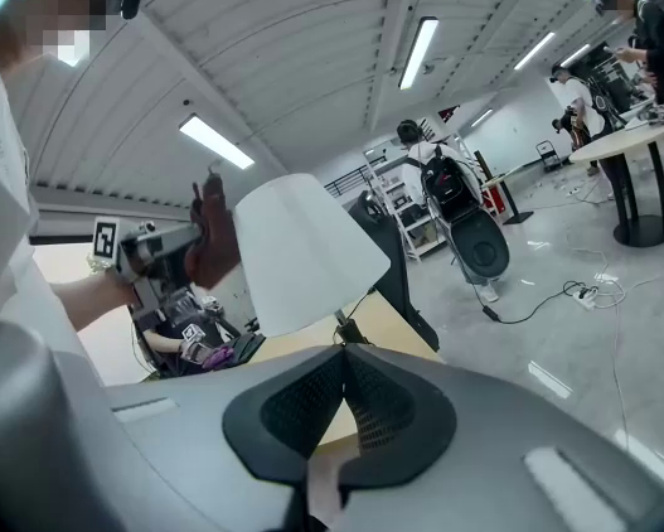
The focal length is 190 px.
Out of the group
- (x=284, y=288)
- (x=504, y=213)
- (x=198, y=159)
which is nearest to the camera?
(x=284, y=288)

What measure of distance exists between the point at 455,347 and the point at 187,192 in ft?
12.925

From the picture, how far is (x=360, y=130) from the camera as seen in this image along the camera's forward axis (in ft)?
10.865

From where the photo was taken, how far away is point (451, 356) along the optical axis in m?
1.127

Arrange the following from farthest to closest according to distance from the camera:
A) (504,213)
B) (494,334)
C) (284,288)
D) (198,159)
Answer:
(504,213)
(198,159)
(494,334)
(284,288)

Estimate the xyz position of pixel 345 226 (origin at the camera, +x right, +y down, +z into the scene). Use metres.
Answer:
(0.016, -0.047, 0.221)

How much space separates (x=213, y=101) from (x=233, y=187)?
7.241 ft

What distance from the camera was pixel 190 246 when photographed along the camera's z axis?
221 millimetres

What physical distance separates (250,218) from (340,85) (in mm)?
2958

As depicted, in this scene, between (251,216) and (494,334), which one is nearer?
(251,216)

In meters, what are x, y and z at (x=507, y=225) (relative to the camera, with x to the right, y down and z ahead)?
(2.664, -0.587, 2.206)

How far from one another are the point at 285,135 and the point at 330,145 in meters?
1.171

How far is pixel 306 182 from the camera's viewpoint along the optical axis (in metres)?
0.229

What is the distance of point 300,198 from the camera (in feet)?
0.704

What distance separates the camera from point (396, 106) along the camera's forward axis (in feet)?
9.552

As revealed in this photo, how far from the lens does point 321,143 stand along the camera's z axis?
332.3 centimetres

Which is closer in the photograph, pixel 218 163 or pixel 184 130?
pixel 184 130

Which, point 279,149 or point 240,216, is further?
point 279,149

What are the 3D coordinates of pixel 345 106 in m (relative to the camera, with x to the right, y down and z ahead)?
(0.186, -2.561, 2.490)

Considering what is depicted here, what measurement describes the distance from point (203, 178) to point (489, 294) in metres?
3.900

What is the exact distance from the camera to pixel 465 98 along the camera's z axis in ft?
9.065

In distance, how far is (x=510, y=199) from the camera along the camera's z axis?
207.7cm

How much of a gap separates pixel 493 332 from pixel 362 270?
1434 mm
